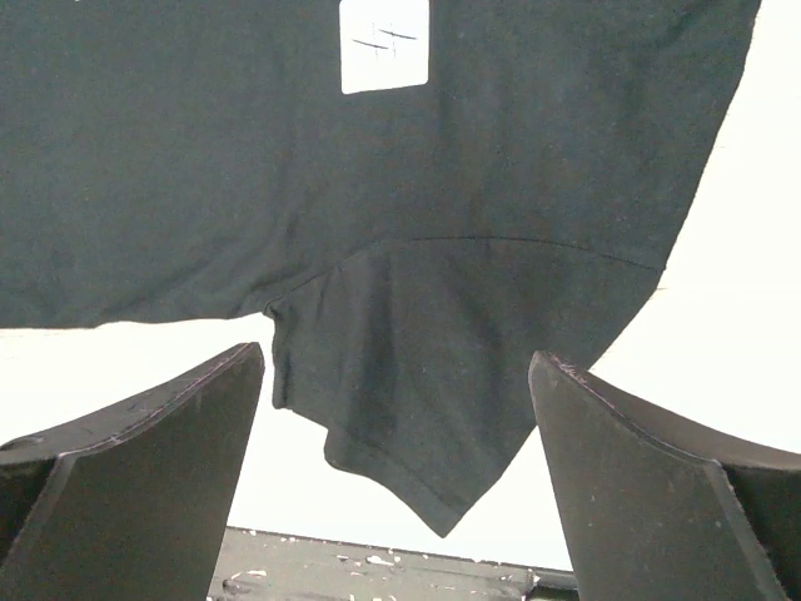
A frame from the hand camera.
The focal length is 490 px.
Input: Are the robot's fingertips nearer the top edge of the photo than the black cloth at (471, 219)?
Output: No.
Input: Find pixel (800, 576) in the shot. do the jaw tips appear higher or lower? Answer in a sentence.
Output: In the shot, the jaw tips appear higher than pixel (800, 576).
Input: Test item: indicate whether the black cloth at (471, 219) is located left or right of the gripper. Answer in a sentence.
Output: Compared with the jaws, the black cloth is off to the right.
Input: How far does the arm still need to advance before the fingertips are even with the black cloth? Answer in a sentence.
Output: Along the gripper's pointing direction, the black cloth lies ahead of the fingertips by 11.5 cm.
